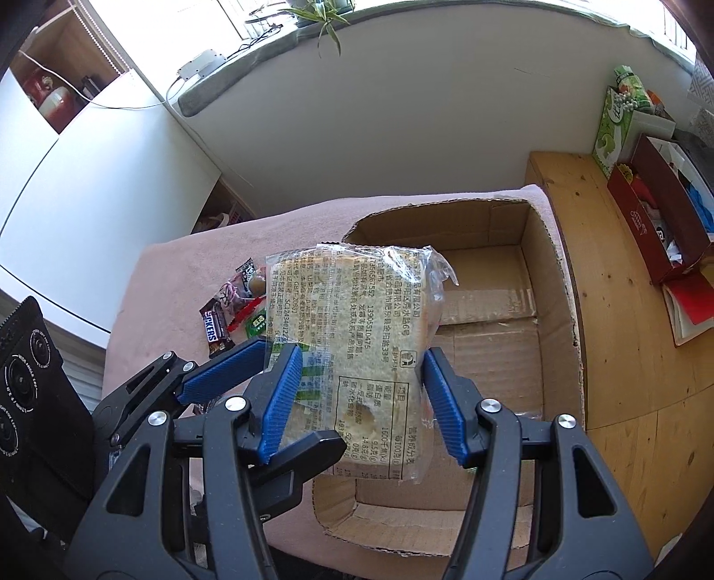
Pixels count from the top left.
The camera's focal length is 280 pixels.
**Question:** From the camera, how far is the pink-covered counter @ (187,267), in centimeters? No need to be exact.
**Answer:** ~41 cm.

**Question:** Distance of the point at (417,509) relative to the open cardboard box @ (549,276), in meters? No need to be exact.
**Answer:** ~0.21 m.

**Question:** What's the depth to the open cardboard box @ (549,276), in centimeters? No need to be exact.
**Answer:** ~17 cm.

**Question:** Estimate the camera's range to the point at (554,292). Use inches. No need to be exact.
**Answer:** ~7 in.

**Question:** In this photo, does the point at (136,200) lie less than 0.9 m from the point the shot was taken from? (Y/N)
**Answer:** Y.

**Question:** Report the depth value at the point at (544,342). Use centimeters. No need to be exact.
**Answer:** ~18 cm.

